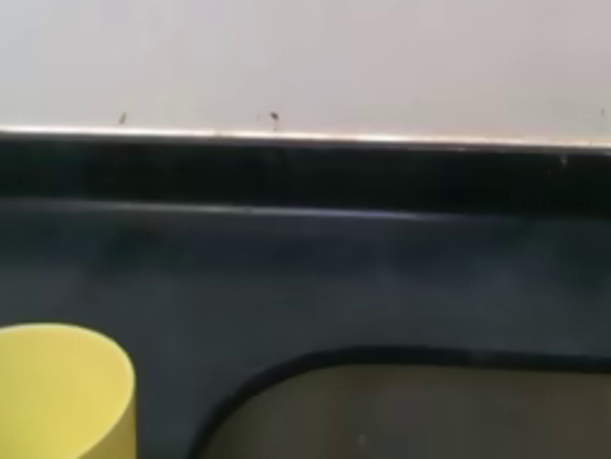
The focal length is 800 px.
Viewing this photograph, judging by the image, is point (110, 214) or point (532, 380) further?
point (110, 214)

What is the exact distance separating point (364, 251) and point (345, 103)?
0.093m

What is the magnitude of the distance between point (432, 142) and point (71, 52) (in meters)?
0.228

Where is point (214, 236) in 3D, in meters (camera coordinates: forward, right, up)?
(0.479, -0.054, -0.004)

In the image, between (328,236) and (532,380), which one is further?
(328,236)

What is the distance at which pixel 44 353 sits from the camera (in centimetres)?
26.7

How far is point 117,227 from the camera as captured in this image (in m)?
0.495

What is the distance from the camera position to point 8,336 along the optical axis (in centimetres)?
26.3

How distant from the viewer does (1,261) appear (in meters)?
0.463

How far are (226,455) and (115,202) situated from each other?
0.744 feet

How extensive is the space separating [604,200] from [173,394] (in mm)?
283

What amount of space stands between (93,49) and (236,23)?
0.300 feet

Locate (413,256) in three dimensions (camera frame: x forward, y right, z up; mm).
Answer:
(451, 62, -15)

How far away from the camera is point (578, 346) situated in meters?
0.375

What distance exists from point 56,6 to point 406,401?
1.009 feet

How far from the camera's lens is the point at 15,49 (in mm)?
496

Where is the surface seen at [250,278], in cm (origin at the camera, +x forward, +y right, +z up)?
(43.6, -2.9, -2.6)

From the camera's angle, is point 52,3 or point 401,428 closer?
point 401,428

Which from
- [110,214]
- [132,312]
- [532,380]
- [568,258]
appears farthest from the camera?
[110,214]

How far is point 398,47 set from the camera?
18.20 inches

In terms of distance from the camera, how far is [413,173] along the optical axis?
0.484 metres

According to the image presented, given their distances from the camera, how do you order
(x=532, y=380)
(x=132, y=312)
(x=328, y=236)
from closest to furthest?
(x=532, y=380)
(x=132, y=312)
(x=328, y=236)

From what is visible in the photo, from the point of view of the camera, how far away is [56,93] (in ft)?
1.662
